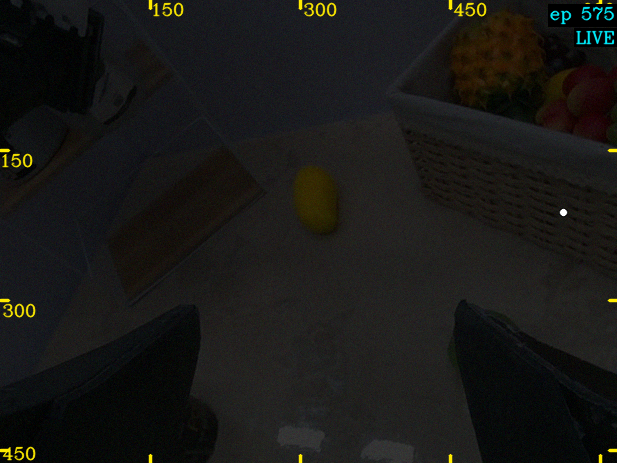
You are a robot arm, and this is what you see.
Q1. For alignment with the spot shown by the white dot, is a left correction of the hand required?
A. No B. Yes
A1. A

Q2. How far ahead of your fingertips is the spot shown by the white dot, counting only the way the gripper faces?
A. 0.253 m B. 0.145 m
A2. A

